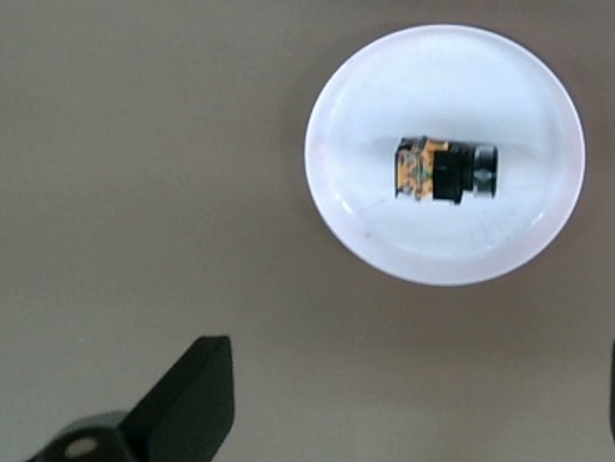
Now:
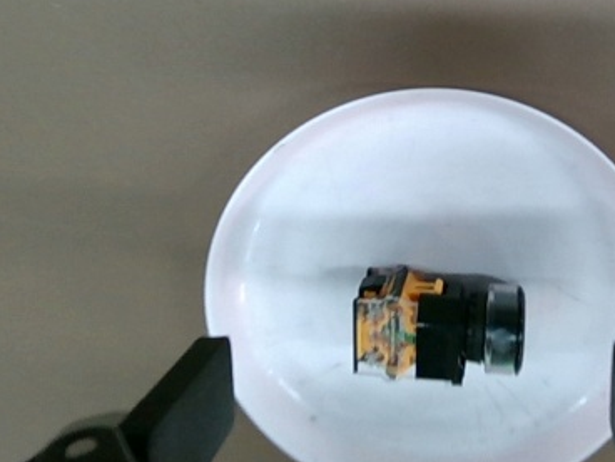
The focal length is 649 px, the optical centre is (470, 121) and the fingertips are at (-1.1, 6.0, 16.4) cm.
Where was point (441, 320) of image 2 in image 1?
[448, 165]
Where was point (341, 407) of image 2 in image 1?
[385, 228]
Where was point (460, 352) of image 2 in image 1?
[459, 184]
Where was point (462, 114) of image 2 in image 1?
[460, 41]
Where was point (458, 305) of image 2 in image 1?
[457, 156]
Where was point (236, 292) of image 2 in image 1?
[322, 154]
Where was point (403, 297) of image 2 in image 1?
[425, 151]
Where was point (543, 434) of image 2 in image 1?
[511, 243]
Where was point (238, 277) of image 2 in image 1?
[323, 145]
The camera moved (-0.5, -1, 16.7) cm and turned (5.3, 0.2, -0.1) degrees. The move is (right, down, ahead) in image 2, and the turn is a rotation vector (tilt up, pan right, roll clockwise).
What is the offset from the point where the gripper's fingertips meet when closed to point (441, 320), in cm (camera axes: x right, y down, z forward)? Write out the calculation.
Same point in image 1: (448, 165)
Lens distortion: small
Corrected for the turn = (448, 165) rotated by (-5.3, -0.2, 0.1) degrees = (445, 226)
Parallax in y = 226 - 320 = -94 px
Pixels from centre = 226 - 121 = 105 px
Depth = (focal length * move down - pixels from centre * move ahead) / parallax = (649 * (-1) - 105 * 16.7) / (-94) = (-649 - 1753.5) / (-94) = -2402.5 / (-94) = 25.6 cm
Right of the camera = (x - centre x) * depth / focal length = (441 - 470) * 25.6 / 649 = -1.1 cm
Down from the camera = (y - centre y) * depth / focal length = (320 - 121) * 25.6 / 649 = 7.8 cm
From the fingertips = (right, down, depth) - fingertips = (-1.1, 7.8, 25.6) - (-1.1, 6.0, 16.4) = (0.0, 1.8, 9.2) cm
Between the fingers? no
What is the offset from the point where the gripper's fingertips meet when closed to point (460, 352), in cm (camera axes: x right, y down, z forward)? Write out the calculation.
Same point in image 1: (459, 184)
Lens distortion: small
Corrected for the turn = (459, 184) rotated by (-5.3, -0.2, 0.1) degrees = (456, 245)
Parallax in y = 245 - 352 = -107 px
Pixels from centre = 245 - 121 = 124 px
Depth = (focal length * move down - pixels from centre * move ahead) / parallax = (649 * (-1) - 124 * 16.7) / (-107) = (-649 - 2070.8) / (-107) = -2719.8 / (-107) = 25.4 cm
Right of the camera = (x - centre x) * depth / focal length = (460 - 470) * 25.4 / 649 = -0.4 cm
Down from the camera = (y - centre y) * depth / focal length = (352 - 121) * 25.4 / 649 = 9.0 cm
From the fingertips = (right, down, depth) - fingertips = (-0.4, 9.0, 25.4) - (-1.1, 6.0, 16.4) = (0.7, 3.0, 9.0) cm
Between the fingers? no
